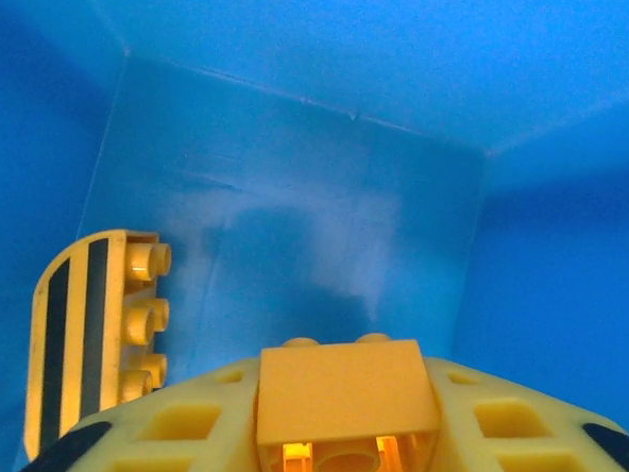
If the gripper's lateral error is its position minus the striped brick at (87, 338)'s, with rightward positive in the camera view, is that error positive or negative? positive
A tight bounding box around the yellow brick at (344, 391) must grow to also include the striped brick at (87, 338). Which side edge has to be pushed outward, the right or left one? left
